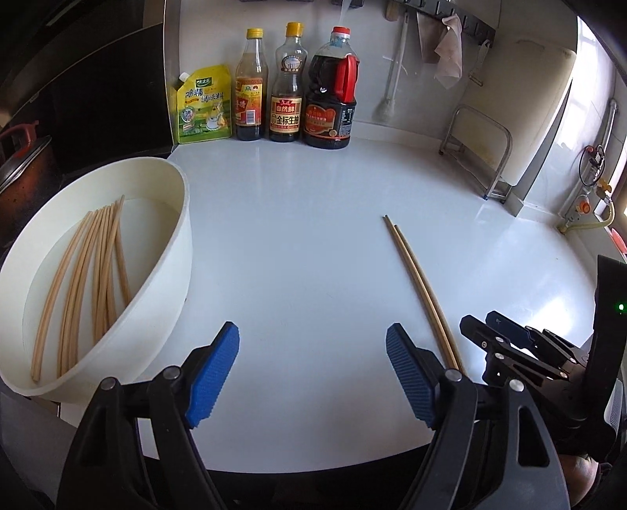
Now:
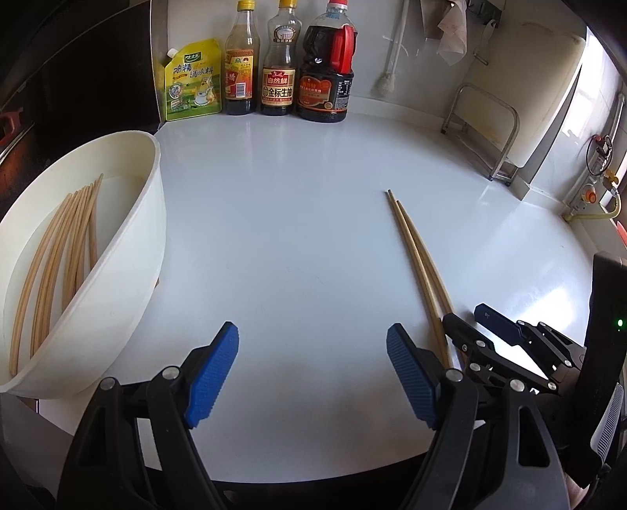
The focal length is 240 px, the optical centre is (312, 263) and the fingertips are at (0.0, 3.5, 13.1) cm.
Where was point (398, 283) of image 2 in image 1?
[399, 299]
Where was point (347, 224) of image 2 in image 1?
[351, 247]
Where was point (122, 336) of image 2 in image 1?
[155, 347]
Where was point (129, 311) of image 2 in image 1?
[165, 324]
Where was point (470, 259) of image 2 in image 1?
[464, 277]
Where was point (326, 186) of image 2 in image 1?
[332, 212]
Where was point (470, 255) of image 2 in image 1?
[465, 273]
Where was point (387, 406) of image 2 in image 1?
[388, 403]
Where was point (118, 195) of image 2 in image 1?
[141, 215]
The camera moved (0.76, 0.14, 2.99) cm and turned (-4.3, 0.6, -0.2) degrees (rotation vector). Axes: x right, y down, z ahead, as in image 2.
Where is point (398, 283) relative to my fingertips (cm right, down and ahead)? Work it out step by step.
Same point in image 1: (399, 299)
Lens distortion: small
Corrected for the turn = (399, 299) rotated by (4.3, -0.6, 0.2) degrees = (395, 281)
Shift in x = 395 − 398 = -3 px, too small to triangulate
Depth by eye ≈ 19.8 cm
Right of the camera ≈ 7.4 cm
Down from the camera ≈ 1.8 cm
Offset = (right, down, depth) − fingertips = (7.4, 1.8, 19.8) − (0.0, 3.5, 13.1) = (7.4, -1.7, 6.7) cm
Would closing now pinch that exact spot? no
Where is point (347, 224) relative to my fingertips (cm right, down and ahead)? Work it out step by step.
Same point in image 1: (351, 247)
Lens distortion: small
Corrected for the turn = (351, 247) rotated by (4.3, -0.6, 0.2) degrees = (349, 229)
Shift in y = 229 − 224 = 5 px, too small to triangulate
Depth by eye ≈ 23.3 cm
Right of the camera = (x − centre x) × depth / focal length = (347 − 312) × 23.3 / 240 = 3.4 cm
Down from the camera = (y − centre y) × depth / focal length = (224 − 263) × 23.3 / 240 = -3.8 cm
Offset = (right, down, depth) − fingertips = (3.4, -3.8, 23.3) − (0.0, 3.5, 13.1) = (3.4, -7.3, 10.2) cm
Would closing now pinch that exact spot? no
